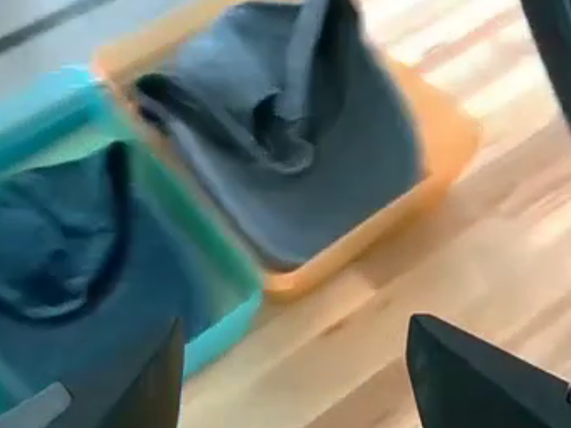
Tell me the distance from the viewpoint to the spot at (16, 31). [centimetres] 182.6 centimetres
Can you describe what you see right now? I see a teal bin and an orange bin side by side on a wooden surface, each with dark fabric in it, and the dark fingers of my gripper at the edge of the view.
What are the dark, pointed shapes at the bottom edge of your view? They are the fingers of my gripper.
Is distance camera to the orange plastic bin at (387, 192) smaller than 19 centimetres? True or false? False
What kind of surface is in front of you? A light wooden surface
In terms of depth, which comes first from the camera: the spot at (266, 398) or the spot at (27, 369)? The spot at (27, 369)
